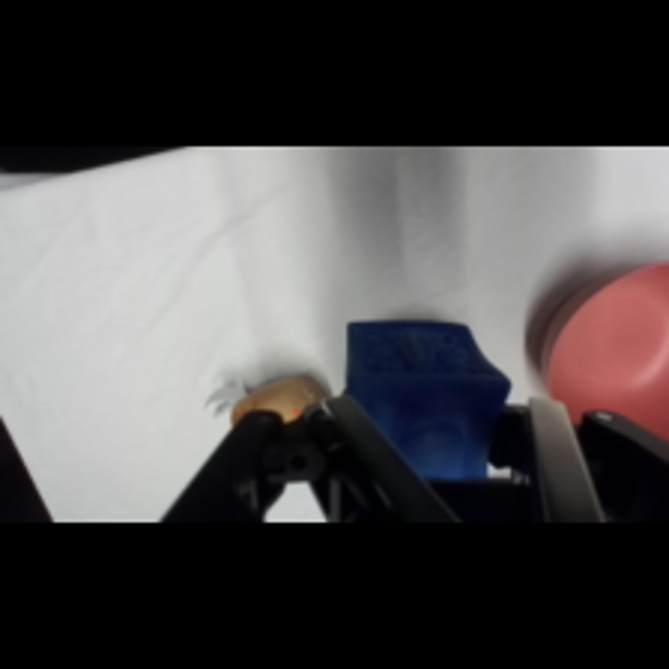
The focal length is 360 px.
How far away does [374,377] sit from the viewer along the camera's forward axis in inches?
4.67

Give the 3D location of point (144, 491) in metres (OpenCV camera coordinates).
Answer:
(-0.255, 0.204, 0.482)

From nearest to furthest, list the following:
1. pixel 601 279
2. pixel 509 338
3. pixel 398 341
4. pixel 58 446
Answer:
pixel 398 341 → pixel 601 279 → pixel 509 338 → pixel 58 446

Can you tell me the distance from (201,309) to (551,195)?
14.14 inches

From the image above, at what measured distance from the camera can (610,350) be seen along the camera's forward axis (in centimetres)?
35.7

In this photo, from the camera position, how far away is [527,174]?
322 mm

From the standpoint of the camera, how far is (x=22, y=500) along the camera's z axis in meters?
0.52

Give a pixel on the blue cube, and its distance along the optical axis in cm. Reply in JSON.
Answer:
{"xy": [425, 392], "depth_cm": 11.9}

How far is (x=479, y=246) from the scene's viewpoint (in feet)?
1.13

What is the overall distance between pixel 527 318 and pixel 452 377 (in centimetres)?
28.9

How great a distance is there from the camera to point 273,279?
37.4 cm

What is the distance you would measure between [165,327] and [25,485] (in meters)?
0.35

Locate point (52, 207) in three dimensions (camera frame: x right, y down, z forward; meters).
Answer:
(-0.292, -0.136, 0.372)

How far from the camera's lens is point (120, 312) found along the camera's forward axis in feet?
1.32

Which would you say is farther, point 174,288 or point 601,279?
point 174,288

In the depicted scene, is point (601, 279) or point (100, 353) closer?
point (601, 279)

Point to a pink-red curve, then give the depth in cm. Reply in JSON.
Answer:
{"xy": [613, 347], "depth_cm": 35.6}

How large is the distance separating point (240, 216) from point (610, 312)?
0.37 meters

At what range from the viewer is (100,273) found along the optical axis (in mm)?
390
